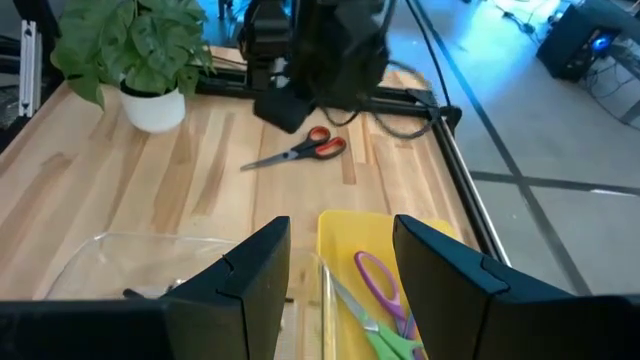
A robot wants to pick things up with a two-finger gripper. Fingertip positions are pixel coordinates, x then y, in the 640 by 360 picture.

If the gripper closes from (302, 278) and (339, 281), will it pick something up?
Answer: Yes

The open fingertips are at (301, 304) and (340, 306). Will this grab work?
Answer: No

